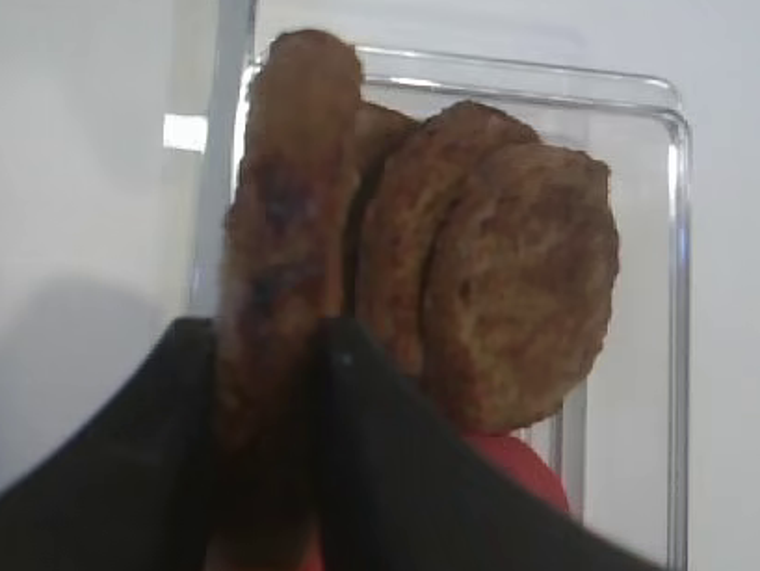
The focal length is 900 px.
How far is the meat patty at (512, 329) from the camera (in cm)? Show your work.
Actual size ≈ 8.4 cm
Edges: (496, 432), (543, 146)
Apparent size = sqrt((543 - 496)^2 + (432 - 146)^2) = 290 px
Distance from the camera = focal length * actual size / apparent size = 900 * 8.4 / 290 = 26.1 cm
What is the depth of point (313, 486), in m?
0.114
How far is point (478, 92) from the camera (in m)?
0.318
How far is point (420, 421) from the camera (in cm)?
9.0
